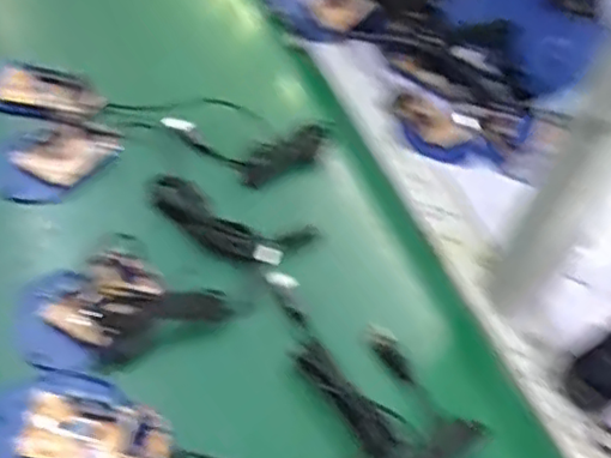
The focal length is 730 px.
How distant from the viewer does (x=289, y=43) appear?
0.799m

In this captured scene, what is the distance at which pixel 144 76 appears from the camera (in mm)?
1234

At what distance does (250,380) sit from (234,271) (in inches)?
3.78

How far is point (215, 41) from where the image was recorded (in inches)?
49.56

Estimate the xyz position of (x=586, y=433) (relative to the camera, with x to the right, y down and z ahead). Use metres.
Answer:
(0.198, 0.145, 0.504)

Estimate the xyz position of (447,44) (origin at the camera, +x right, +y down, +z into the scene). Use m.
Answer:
(0.143, -0.181, 0.782)

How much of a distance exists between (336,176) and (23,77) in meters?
0.282

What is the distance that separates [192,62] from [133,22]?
0.149 metres

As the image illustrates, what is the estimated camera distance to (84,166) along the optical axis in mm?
598

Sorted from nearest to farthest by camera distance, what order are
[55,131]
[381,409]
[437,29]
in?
[381,409] < [55,131] < [437,29]

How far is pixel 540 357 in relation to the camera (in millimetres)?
539

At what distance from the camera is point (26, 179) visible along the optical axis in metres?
0.573

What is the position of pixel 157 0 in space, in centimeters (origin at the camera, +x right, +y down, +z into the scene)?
(-21.8, -32.6, 113.1)

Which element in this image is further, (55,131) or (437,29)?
(437,29)

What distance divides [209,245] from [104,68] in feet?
2.323

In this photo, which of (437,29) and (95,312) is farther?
(437,29)

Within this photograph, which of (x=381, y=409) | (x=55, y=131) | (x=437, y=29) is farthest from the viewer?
(x=437, y=29)

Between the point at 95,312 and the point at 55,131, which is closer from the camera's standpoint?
the point at 95,312

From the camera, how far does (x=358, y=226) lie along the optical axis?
0.603 meters

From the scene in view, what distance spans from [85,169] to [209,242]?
123 millimetres

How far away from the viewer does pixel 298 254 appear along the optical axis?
0.561 metres

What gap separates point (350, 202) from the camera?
24.41 inches
